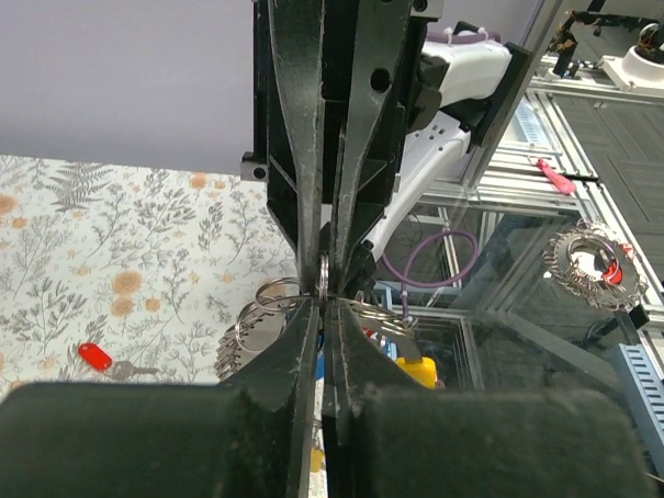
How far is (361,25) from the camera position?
15.8 centimetres

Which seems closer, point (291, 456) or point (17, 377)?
point (291, 456)

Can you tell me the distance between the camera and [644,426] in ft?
1.824

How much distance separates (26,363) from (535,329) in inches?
26.72

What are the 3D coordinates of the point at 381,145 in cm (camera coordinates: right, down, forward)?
(2.2, -4.6, 18.9)

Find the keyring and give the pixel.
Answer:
(325, 276)

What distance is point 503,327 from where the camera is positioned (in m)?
0.621

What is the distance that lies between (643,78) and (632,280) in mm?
698

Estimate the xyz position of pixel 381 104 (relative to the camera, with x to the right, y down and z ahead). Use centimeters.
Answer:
(1.8, -5.3, 15.8)

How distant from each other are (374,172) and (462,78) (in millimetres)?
278

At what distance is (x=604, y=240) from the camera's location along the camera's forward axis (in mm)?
737

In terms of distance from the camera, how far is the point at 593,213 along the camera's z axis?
0.812 m

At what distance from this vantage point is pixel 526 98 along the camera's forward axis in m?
1.066

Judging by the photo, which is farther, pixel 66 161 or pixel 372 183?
pixel 66 161

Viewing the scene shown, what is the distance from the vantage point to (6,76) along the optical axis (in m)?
0.679

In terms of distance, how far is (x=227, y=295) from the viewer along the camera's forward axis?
1.968 feet

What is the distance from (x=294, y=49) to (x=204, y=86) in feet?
1.974

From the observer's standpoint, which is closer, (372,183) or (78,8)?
(372,183)
